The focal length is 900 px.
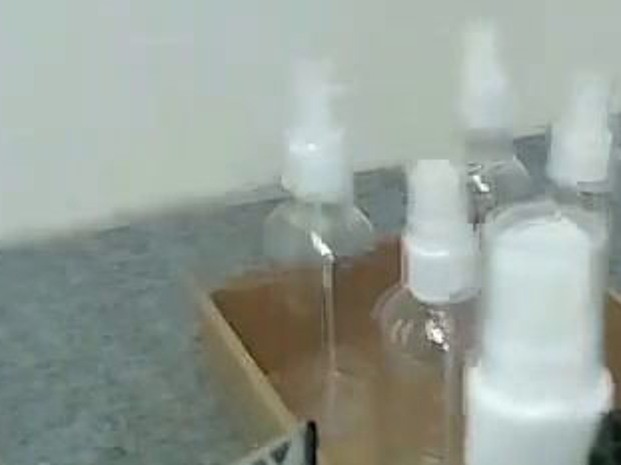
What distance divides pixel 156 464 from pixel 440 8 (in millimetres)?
306

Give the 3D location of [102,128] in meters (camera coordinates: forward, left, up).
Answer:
(0.486, 0.106, 0.053)

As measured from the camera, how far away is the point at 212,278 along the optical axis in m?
0.47

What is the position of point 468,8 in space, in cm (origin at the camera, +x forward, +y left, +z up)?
(53.1, -9.3, 13.1)

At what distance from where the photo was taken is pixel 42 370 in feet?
1.35

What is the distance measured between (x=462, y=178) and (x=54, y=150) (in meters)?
0.28

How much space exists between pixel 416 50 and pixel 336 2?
6.0cm

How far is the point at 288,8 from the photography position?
49.2 centimetres

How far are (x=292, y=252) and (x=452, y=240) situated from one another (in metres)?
0.08

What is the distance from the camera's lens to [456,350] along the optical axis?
28.2cm

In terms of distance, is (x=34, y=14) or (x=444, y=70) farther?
(x=444, y=70)

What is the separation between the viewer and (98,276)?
47.1 cm

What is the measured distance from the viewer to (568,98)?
58.9 cm

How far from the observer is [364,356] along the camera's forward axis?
1.308ft

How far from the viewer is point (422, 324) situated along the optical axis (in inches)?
11.03

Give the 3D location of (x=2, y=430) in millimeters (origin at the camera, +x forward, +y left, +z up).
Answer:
(379, 124, -81)

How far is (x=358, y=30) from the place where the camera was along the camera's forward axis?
1.681 feet

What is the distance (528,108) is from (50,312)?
1.049ft

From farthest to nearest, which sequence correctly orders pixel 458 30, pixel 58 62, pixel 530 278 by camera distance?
pixel 458 30
pixel 58 62
pixel 530 278

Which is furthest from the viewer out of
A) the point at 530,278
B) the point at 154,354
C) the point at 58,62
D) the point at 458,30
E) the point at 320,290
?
the point at 458,30

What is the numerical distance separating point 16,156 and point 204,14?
118mm

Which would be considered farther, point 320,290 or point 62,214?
point 62,214

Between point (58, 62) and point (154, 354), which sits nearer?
point (154, 354)
